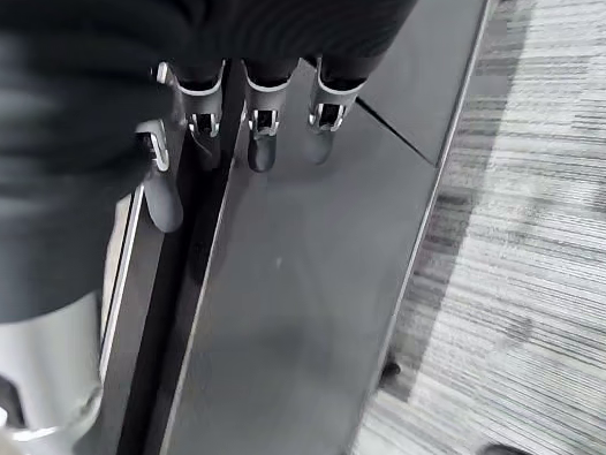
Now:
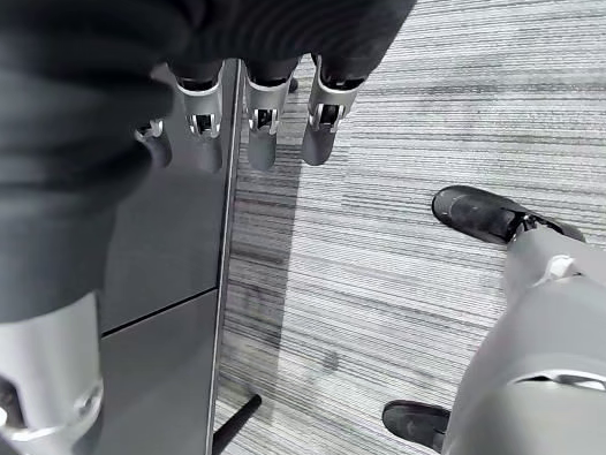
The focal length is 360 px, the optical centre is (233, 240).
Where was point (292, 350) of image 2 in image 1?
[458, 312]
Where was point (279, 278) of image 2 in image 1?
[455, 222]
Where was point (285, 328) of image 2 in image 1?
[453, 285]
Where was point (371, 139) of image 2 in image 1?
out of view
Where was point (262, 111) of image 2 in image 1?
on the gripper
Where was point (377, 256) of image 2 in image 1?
out of view
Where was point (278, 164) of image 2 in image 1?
[481, 83]
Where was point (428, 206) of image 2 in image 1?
out of view
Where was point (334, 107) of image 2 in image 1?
on the gripper
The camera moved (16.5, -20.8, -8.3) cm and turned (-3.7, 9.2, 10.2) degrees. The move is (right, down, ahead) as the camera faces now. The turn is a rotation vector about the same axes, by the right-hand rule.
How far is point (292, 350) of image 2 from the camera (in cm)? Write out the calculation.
Same point in image 1: (458, 312)
Lens distortion: small
With the camera's turn undone = (458, 312) rotated by (3.7, -9.2, -10.2) degrees = (390, 251)
Disparity in y = 251 - 350 = -99 px
Pixels from centre = 251 - 240 = 11 px
Depth = (focal length * move down - pixels from centre * move ahead) / disparity = (360 * (-20.8) - 11 * (-8.3)) / (-99) = (-7488 - (-91.3)) / (-99) = -7396.7 / (-99) = 74.7 cm
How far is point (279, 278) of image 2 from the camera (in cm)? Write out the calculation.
Same point in image 1: (455, 222)
Lens distortion: small
With the camera's turn undone = (455, 222) rotated by (3.7, -9.2, -10.2) degrees = (376, 170)
Disparity in y = 170 - 278 = -108 px
Pixels from centre = 170 - 240 = -70 px
Depth = (focal length * move down - pixels from centre * move ahead) / disparity = (360 * (-20.8) - (-70) * (-8.3)) / (-108) = (-7488 - 581) / (-108) = -8069 / (-108) = 74.7 cm
